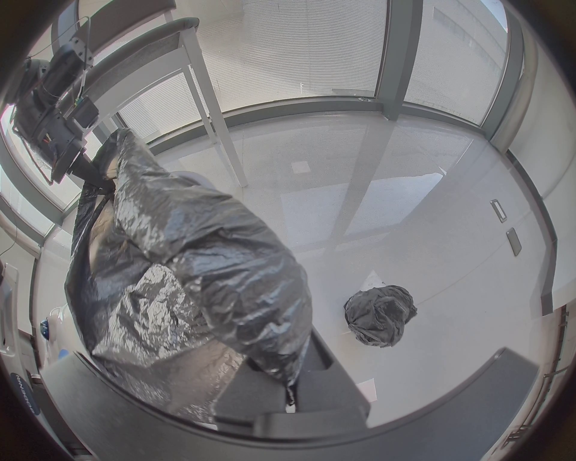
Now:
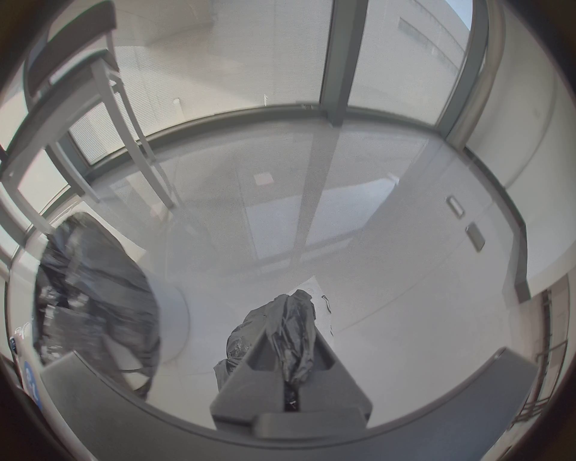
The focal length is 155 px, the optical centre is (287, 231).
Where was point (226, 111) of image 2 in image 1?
[284, 98]
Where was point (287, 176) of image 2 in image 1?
[356, 165]
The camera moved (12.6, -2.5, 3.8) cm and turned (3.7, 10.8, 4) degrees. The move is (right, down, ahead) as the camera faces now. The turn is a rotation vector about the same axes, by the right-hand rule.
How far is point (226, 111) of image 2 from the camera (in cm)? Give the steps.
In image 1: (284, 98)
Lens distortion: too large to triangulate
Depth ≈ 63.8 cm
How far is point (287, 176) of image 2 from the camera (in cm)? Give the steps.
In image 1: (356, 165)
Lens distortion: too large to triangulate
Depth ≈ 48.7 cm
